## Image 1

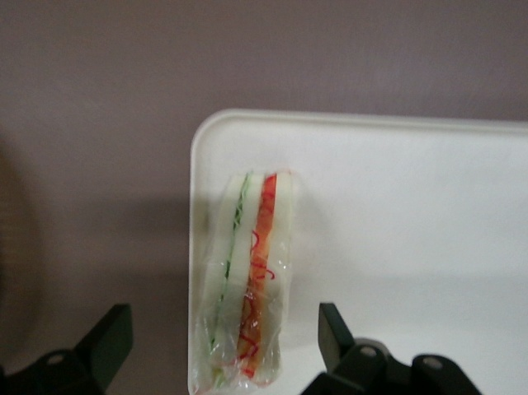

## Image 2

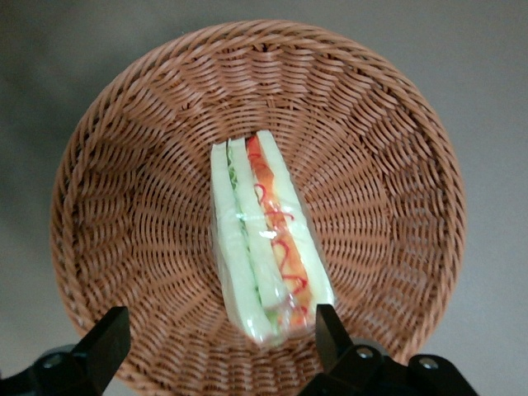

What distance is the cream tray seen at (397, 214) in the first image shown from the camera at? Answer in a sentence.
It's 9.8in away.
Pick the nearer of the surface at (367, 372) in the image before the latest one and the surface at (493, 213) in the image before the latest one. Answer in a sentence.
The surface at (367, 372) in the image before the latest one is closest.
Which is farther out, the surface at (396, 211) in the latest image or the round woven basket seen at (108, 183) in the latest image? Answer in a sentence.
The surface at (396, 211) in the latest image is further away.
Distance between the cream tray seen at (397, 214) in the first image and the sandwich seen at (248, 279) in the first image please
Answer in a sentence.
My estimate is 4.9in.
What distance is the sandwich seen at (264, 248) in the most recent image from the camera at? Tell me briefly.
7.0in or so.
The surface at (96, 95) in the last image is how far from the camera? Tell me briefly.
10.1in from the camera.
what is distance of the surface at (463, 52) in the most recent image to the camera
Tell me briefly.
Depth: 10.7in.
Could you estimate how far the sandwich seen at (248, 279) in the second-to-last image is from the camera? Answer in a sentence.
That's 9.2in.
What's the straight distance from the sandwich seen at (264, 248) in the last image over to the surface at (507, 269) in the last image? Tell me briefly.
Estimated: 10.3in.
